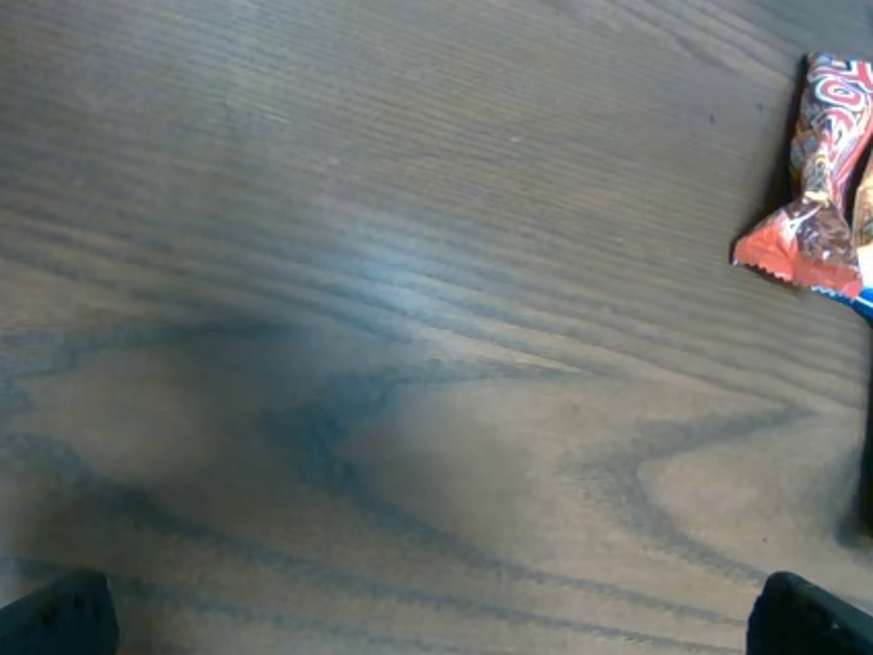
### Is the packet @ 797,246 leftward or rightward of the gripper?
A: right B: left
A

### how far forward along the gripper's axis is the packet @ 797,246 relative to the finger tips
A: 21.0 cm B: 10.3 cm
A

